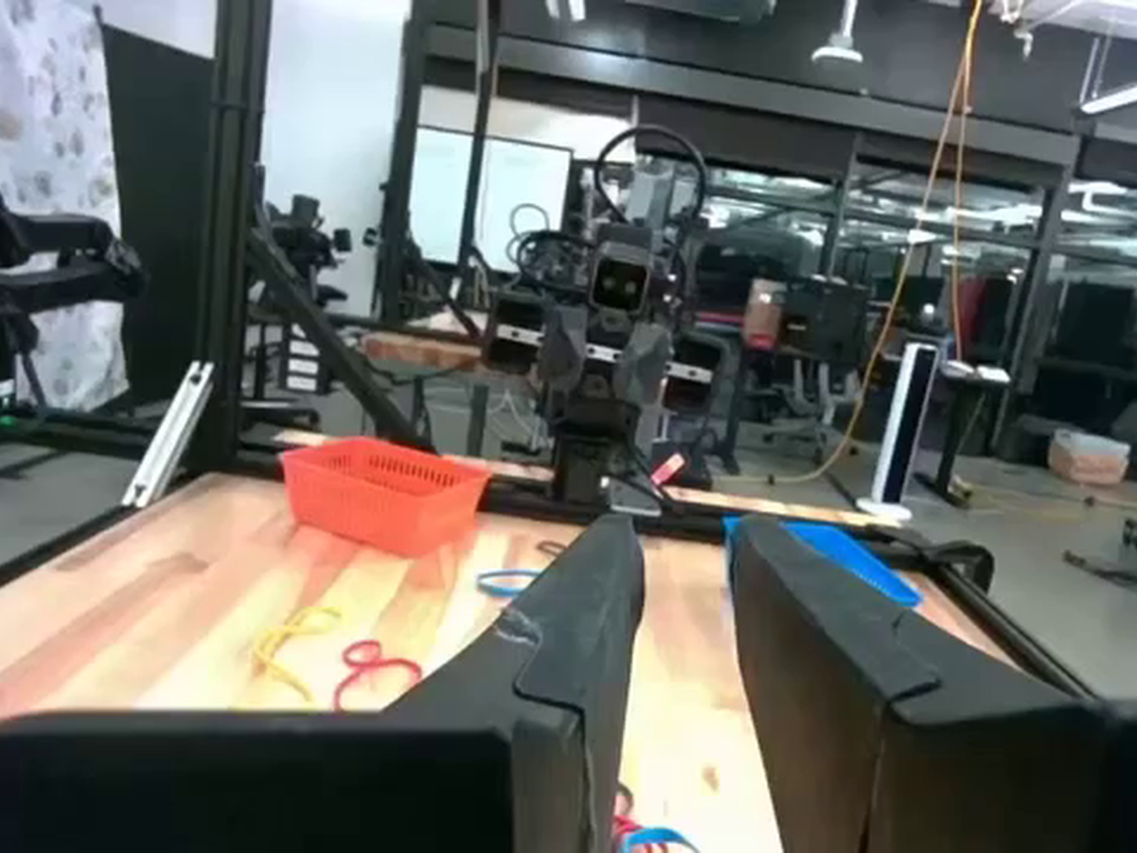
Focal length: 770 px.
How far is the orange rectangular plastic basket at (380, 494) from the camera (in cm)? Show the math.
Actual size ≈ 16.2 cm
Opposite edges: (284, 467), (471, 520)
Apparent size = √((471 - 284)² + (520 - 467)²) = 194 px
Depth = focal length × actual size / apparent size = 770 × 16.2 / 194 = 64.3 cm
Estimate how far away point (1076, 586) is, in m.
3.380
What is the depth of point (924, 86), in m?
4.207
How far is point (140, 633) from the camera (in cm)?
45.7
